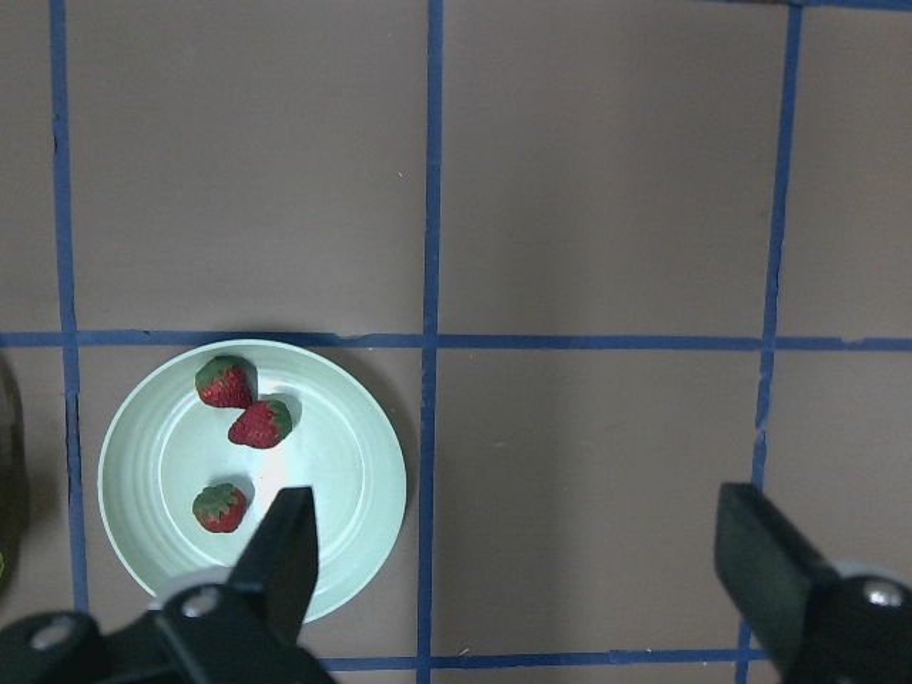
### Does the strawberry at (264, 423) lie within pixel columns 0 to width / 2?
yes

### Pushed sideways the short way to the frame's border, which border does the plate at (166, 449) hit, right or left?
left

